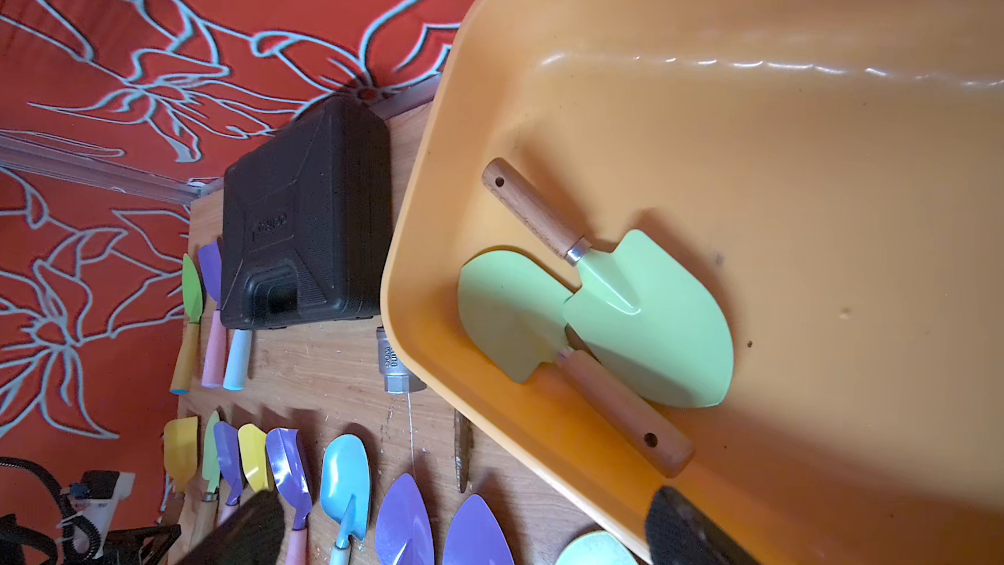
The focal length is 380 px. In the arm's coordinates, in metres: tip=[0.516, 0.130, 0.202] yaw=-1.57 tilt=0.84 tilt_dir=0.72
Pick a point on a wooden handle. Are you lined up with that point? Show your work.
Wooden handle: pixel (639, 422)
Where the gripper would land if it went straight down: (626, 419)
Gap right in the picture ≈ 0.007 m
Gap up in the picture ≈ 0.000 m
Picture right, in the arm's axes = (cos(yaw), sin(yaw)) = (cos(-1.57), sin(-1.57)) = (0.001, -1.000)
Picture up, in the arm's axes = (-sin(yaw), cos(yaw)) = (1.000, 0.001)
Move = gap right · picture right + gap up · picture up = 0.007 · (0.001, -1.000) + 0.000 · (1.000, 0.001) = (0.000, -0.007) m
Goal = tip + move = (0.516, 0.130) + (0.000, -0.007) = (0.516, 0.123) m
Distance to move = √(0.000² + (-0.007)²) = 0.007 m
Lined up (within 0.02 m)? 0.007 < 0.02, so yes
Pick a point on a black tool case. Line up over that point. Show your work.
Black tool case: pixel (304, 246)
Where the gripper would land if it went straight down: (626, 419)
Gap right in the picture ≈ -0.268 m
Gap up in the picture ≈ 0.121 m
Picture right, in the arm's axes = (cos(yaw), sin(yaw)) = (cos(-1.57), sin(-1.57)) = (0.001, -1.000)
Picture up, in the arm's axes = (-sin(yaw), cos(yaw)) = (1.000, 0.001)
Move = gap right · picture right + gap up · picture up = -0.268 · (0.001, -1.000) + 0.121 · (1.000, 0.001) = (0.121, 0.268) m
Goal = tip + move = (0.516, 0.130) + (0.121, 0.268) = (0.637, 0.398) m
Distance to move = √(0.121² + 0.268²) = 0.294 m
Lined up to begin with (within 0.02 m)? 0.294 ≥ 0.02, so no
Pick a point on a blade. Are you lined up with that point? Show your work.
Blade: pixel (513, 298)
Where the gripper would land if it went straight down: (626, 419)
Gap right in the picture ≈ -0.082 m
Gap up in the picture ≈ 0.070 m
Picture right, in the arm's axes = (cos(yaw), sin(yaw)) = (cos(-1.57), sin(-1.57)) = (0.001, -1.000)
Picture up, in the arm's axes = (-sin(yaw), cos(yaw)) = (1.000, 0.001)
Move = gap right · picture right + gap up · picture up = -0.082 · (0.001, -1.000) + 0.070 · (1.000, 0.001) = (0.070, 0.082) m
Goal = tip + move = (0.516, 0.130) + (0.070, 0.082) = (0.586, 0.212) m
Distance to move = √(0.070² + 0.082²) = 0.108 m
Lined up (within 0.02 m)? 0.108 ≥ 0.02, so no
